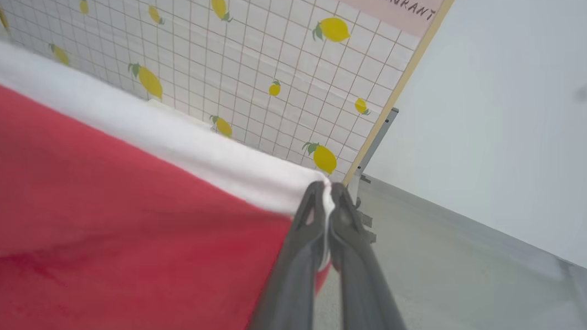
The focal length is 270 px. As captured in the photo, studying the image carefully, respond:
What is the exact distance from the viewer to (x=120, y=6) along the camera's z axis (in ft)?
2.44

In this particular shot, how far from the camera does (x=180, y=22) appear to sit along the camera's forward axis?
719mm

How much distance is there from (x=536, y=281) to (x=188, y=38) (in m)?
1.41

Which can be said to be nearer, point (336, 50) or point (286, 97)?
point (336, 50)

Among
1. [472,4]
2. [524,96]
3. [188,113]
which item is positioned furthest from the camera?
[188,113]

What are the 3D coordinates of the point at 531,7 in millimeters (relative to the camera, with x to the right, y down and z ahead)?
(547, -363, 566)

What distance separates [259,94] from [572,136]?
88.9 centimetres

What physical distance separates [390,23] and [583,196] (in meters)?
0.85

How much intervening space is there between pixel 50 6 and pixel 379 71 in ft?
3.14

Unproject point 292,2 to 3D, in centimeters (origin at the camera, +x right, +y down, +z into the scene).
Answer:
(-0.1, -36.0, 60.3)

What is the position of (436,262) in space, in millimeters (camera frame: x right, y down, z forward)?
(480, 330, 885)

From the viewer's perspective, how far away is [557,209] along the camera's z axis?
836 millimetres

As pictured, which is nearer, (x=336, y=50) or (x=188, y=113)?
(x=336, y=50)

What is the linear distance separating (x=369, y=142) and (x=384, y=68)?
203 millimetres

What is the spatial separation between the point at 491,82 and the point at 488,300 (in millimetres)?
668

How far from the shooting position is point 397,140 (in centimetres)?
88.3

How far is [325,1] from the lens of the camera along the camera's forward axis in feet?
1.91

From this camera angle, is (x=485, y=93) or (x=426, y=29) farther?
(x=485, y=93)

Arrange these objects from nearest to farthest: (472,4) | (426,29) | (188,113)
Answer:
1. (426,29)
2. (472,4)
3. (188,113)

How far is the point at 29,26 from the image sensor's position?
0.89m

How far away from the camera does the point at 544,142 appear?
728 mm

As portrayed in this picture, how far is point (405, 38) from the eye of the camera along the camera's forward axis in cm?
57.0

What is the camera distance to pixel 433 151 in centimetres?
86.6
